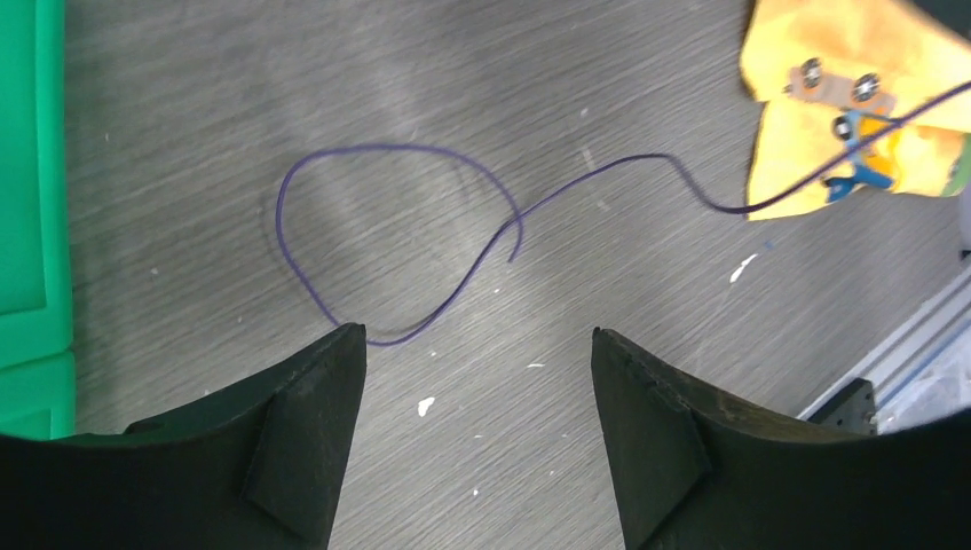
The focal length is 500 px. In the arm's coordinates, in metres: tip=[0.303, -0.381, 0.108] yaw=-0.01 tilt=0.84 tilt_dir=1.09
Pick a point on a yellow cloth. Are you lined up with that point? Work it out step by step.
Yellow cloth: at (865, 37)
Going straight down, the gripper lands at: (391, 291)
Offset right in the image: about 0.297 m
Offset up in the image: about 0.144 m
Image right, in the arm's axes = (cos(yaw), sin(yaw)) = (cos(-0.01), sin(-0.01)) = (1.000, -0.010)
Image up, in the arm's axes = (-sin(yaw), cos(yaw)) = (0.010, 1.000)
Move = offset right * image right + offset up * image up = 0.297 * (1.000, -0.010) + 0.144 * (0.010, 1.000) = (0.298, 0.141) m
New position = tip + move = (0.303, -0.381) + (0.298, 0.141) = (0.601, -0.240) m
Length of the move = sqrt(0.298^2 + 0.141^2) = 0.330 m
Lined up (within 0.02 m)? 0.330 >= 0.02, so no
